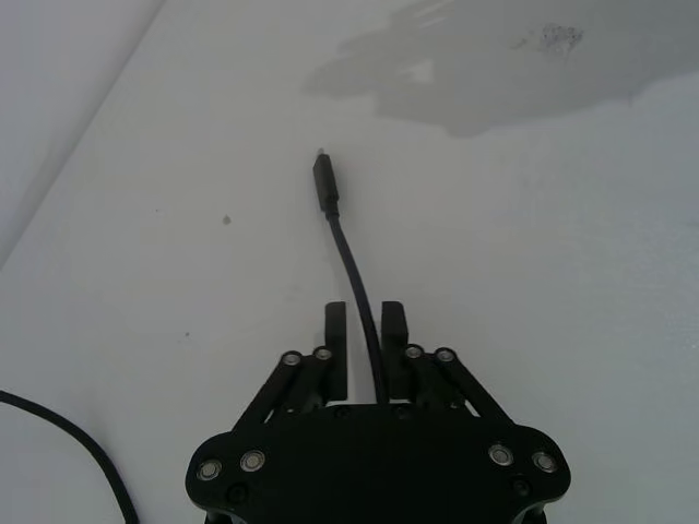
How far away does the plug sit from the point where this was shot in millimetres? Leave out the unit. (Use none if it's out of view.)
195
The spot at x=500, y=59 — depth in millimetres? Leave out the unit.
210
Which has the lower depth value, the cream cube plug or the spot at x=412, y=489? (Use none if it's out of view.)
none
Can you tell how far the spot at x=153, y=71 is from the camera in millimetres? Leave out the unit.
294
